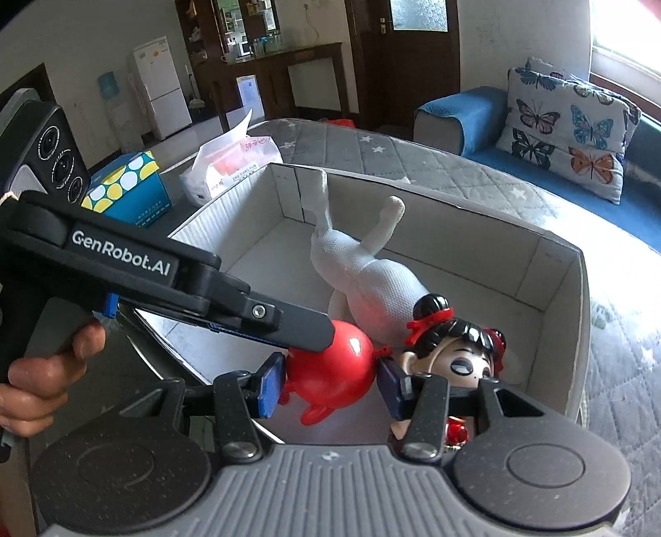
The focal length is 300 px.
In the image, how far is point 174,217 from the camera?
39.0 centimetres

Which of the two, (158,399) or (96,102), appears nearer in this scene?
(158,399)

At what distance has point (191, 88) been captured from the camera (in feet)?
11.04

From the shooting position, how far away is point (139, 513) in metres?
0.03

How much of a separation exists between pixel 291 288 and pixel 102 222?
0.616 ft

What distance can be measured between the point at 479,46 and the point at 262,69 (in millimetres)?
1382

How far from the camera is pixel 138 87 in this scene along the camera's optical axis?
2.80m

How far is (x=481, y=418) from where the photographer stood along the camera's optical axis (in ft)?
0.22

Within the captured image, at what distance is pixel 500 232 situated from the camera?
19.1cm

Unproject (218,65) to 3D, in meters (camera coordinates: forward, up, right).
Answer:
(3.012, 2.834, -1.435)

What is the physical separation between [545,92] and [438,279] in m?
1.33

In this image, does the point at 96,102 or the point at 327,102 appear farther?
the point at 96,102

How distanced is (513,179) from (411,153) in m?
0.16

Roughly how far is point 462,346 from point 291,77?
9.632ft

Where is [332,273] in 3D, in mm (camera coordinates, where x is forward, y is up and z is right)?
(212, 8, 2)

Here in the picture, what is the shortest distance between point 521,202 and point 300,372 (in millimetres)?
332

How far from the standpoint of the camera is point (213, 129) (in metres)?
3.09

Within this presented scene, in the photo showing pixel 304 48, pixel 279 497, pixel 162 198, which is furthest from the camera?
pixel 304 48

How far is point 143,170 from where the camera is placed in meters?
0.34

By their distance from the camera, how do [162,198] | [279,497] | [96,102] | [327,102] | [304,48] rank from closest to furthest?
[279,497], [162,198], [304,48], [327,102], [96,102]

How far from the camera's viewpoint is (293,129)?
0.56m

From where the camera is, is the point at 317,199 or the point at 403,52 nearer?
the point at 317,199

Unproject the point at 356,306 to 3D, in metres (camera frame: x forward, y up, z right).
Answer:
(0.198, -0.014, 0.017)
